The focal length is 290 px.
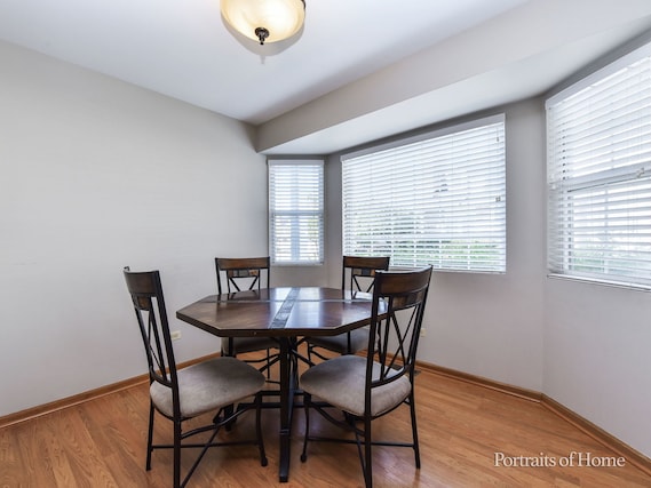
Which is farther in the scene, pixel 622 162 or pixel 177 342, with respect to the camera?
pixel 177 342

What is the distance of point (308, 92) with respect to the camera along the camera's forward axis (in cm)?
258

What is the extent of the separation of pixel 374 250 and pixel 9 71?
10.4ft

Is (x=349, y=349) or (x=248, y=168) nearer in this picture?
(x=349, y=349)

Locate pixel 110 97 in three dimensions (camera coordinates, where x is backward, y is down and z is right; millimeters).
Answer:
(-2325, -1196, -1756)

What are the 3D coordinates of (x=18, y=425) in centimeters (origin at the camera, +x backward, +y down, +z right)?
(-186, 119, -201)

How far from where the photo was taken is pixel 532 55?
1.63 meters

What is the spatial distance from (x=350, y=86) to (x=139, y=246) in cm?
226

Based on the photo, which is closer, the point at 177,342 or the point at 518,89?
the point at 518,89

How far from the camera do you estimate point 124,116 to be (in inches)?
94.7

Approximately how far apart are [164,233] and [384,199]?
217cm

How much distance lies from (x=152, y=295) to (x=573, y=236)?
2.54 m

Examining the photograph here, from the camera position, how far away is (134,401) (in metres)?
2.16

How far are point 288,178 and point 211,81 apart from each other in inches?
52.5

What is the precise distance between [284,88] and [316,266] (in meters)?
1.91

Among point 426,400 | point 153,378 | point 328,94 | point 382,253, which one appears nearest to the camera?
point 153,378

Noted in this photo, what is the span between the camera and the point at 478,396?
2247 mm

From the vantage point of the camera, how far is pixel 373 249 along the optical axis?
3.15m

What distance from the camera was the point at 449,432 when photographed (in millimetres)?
1821

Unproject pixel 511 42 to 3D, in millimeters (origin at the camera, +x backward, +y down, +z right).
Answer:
(-1671, -1151, 1065)

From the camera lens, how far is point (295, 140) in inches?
116

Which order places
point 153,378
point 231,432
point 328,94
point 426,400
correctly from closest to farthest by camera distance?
point 153,378 → point 231,432 → point 426,400 → point 328,94

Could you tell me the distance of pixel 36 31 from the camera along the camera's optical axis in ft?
5.90
